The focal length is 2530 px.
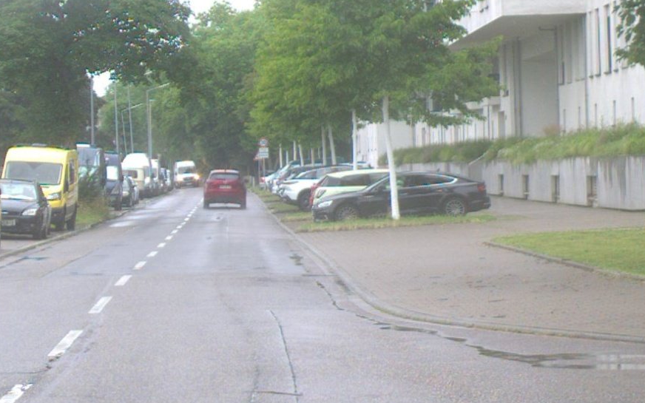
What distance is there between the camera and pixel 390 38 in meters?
62.6

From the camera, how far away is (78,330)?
80.1 feet

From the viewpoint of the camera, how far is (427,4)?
6385 centimetres

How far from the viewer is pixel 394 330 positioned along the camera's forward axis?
24384 millimetres

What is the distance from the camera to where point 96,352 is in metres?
21.3

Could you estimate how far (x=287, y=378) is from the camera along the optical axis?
18.5 m

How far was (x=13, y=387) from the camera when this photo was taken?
18062 millimetres
